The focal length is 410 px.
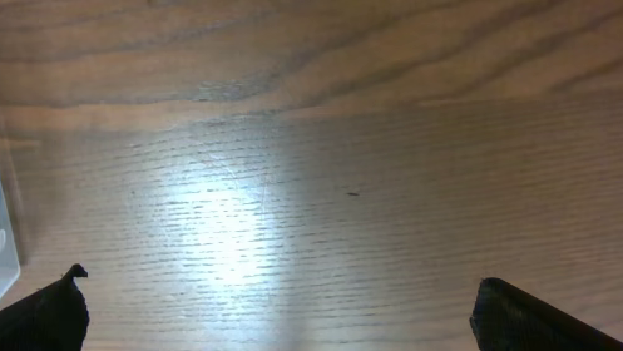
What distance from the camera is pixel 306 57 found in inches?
8.22

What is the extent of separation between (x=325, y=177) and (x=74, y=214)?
160 millimetres

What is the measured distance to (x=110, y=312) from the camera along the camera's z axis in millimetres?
278

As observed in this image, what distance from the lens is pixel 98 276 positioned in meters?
0.27

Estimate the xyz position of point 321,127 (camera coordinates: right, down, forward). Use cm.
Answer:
(0.5, -2.7, 22.5)

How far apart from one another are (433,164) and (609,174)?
97 millimetres

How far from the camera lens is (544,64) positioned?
21.3 cm

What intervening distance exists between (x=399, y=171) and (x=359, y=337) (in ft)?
0.41

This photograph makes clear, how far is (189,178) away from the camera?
23.6cm

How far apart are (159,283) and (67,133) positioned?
0.373ft

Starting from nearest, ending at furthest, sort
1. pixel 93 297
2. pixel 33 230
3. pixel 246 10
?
pixel 246 10
pixel 33 230
pixel 93 297

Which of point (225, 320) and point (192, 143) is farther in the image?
point (225, 320)

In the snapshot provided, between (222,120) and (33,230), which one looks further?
(33,230)

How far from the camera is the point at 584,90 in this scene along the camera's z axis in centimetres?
21.9

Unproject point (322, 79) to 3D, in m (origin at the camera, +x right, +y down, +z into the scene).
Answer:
(0.006, -0.050, 0.214)

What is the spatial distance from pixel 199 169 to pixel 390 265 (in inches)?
5.19

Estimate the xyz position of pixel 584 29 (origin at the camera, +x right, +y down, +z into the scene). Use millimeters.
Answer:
(132, -71, 206)

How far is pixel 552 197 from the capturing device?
9.59 inches

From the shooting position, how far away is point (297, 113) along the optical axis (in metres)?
0.22

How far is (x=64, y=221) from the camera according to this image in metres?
0.25

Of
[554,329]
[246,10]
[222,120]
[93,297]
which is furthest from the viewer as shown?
[93,297]

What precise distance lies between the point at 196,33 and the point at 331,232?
5.45 inches

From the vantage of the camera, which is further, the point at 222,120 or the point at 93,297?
the point at 93,297
